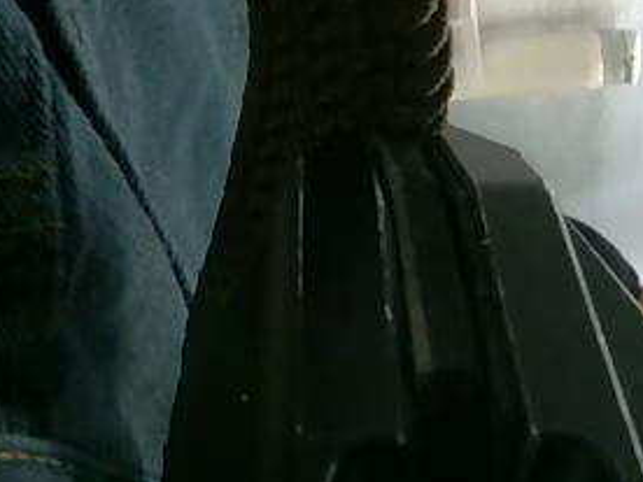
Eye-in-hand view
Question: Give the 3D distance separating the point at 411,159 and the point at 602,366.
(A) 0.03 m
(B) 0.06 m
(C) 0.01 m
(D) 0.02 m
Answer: A

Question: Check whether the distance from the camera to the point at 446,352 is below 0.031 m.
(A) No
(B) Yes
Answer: A

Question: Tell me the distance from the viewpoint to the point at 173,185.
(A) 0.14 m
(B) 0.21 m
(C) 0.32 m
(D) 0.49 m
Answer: B

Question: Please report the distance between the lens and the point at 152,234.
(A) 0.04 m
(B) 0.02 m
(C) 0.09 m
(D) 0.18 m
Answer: D

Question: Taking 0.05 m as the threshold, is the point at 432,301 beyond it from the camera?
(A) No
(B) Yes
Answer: B

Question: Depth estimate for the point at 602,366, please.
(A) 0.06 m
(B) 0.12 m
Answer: A

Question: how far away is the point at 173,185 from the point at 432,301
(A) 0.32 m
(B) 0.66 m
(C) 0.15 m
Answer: C

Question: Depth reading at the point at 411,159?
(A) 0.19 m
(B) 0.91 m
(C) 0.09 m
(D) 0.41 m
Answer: C

